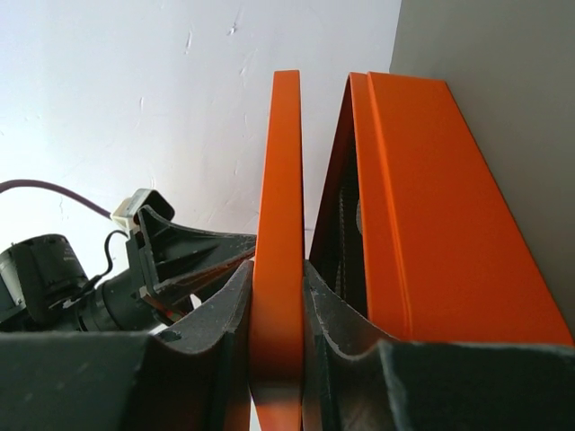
- Determine the distance from the spot at pixel column 169, row 50 to the spot at pixel column 305, row 124. Report lengths in cm.
- It comes to 20.2 centimetres.
- what is distance of the spot at pixel column 162, row 13 to the camera
Report lengths in cm.
- Depth: 44.6 centimetres.
- Estimate the true distance between the spot at pixel column 335, row 59 and the spot at pixel column 297, row 32. Report lengths in cm.
- The distance is about 5.9 centimetres.
- What's the camera's distance to the spot at pixel column 214, row 194, in cm?
- Approximately 49.4 centimetres.
- Give me the range from the camera to the spot at pixel column 305, row 124. Report lengths in cm.
- Roughly 46.7 centimetres from the viewpoint.
